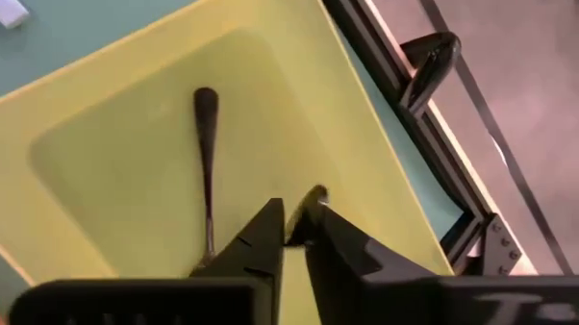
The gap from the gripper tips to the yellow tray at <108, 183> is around 139 mm.
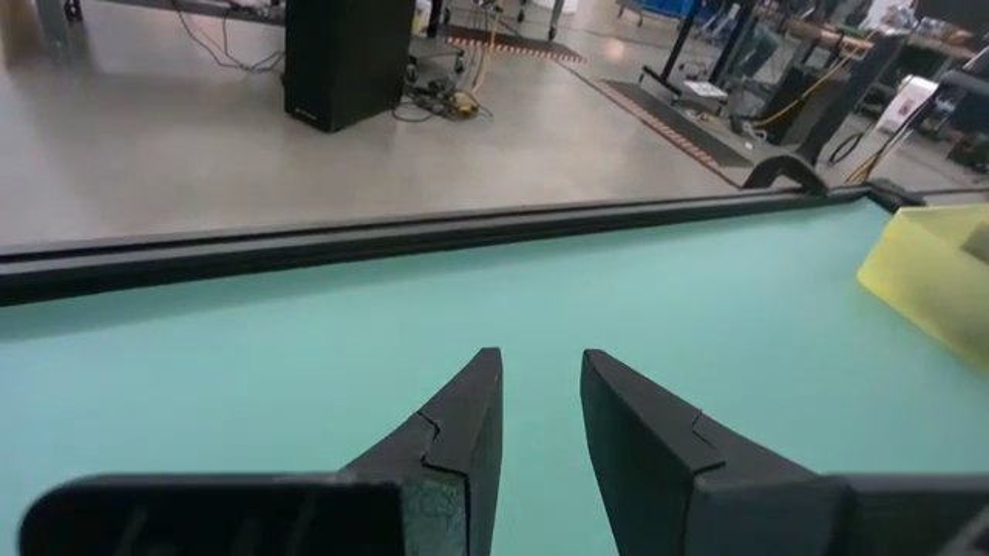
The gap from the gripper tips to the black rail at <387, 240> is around 200 mm.
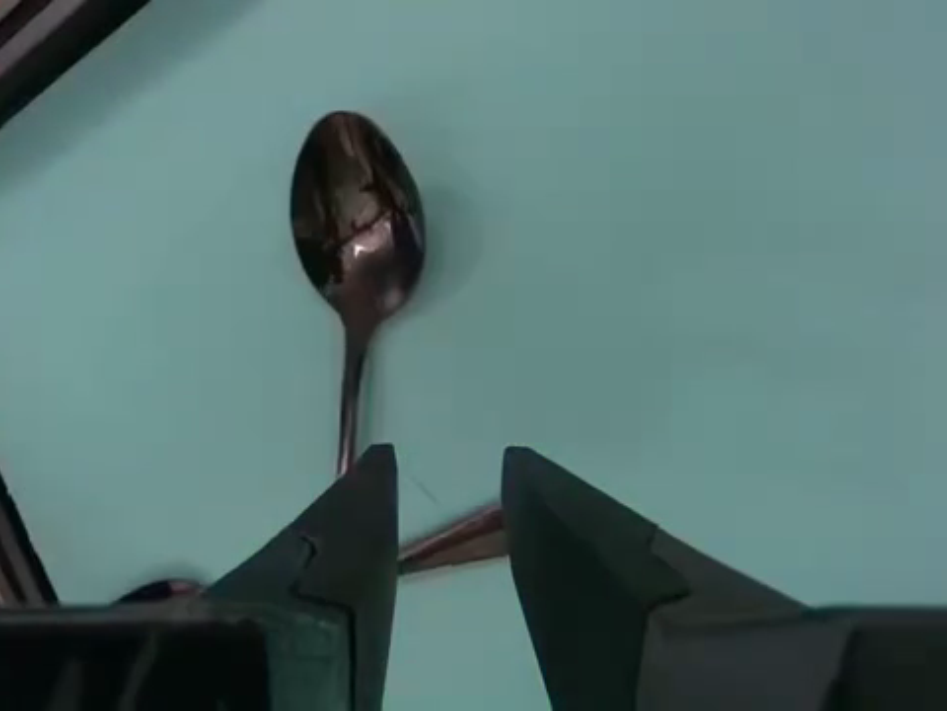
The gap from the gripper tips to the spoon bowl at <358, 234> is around 78 mm.
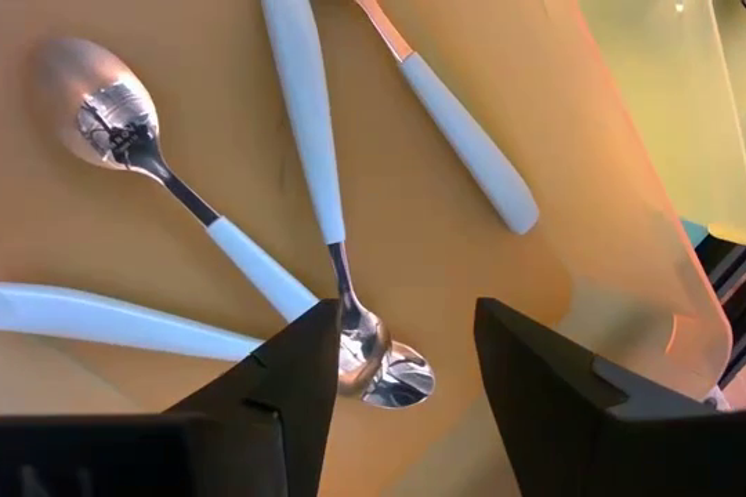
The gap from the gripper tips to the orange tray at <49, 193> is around 121 mm.
